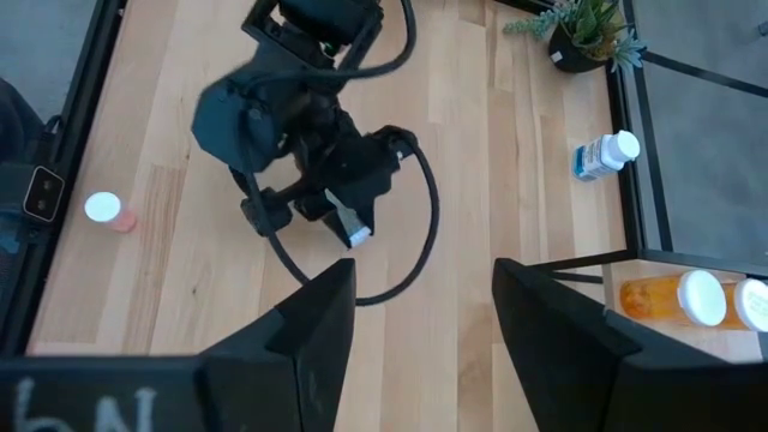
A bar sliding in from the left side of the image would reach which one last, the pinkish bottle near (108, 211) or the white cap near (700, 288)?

The white cap.

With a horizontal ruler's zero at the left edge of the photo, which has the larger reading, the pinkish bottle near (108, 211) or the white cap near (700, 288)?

The white cap.

